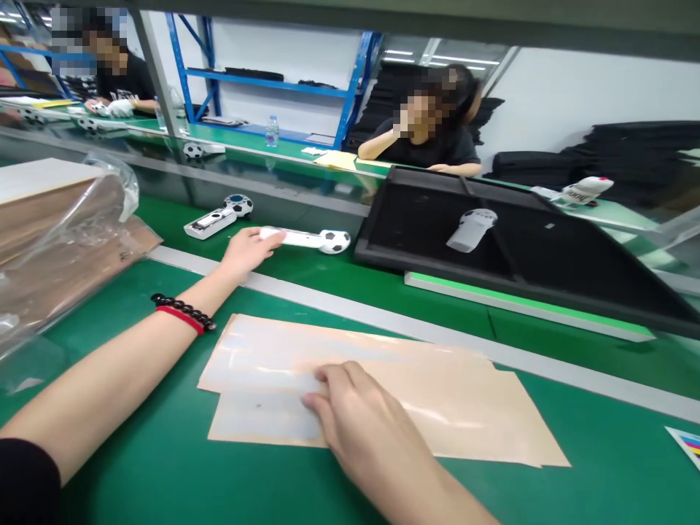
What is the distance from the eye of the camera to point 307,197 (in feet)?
2.194

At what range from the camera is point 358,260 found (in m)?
0.424

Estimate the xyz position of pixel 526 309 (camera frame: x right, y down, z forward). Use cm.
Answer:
(27.8, 10.2, 44.5)

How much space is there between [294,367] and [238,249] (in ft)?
0.693

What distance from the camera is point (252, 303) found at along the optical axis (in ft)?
0.997

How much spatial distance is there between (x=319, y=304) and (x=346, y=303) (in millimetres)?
41

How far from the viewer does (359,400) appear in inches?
7.45

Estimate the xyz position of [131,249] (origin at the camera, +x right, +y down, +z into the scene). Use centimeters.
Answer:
(-33.8, -2.6, 28.5)

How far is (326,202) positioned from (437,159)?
808 mm

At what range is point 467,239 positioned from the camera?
50.1 cm

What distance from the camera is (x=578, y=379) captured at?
357 millimetres

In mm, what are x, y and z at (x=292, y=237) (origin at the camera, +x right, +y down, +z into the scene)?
(-93, -53, 348)

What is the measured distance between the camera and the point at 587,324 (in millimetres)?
458

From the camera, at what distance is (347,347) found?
0.292 metres

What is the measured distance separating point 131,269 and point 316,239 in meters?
0.319

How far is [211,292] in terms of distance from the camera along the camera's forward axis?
24.8cm

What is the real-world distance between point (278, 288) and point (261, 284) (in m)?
0.029
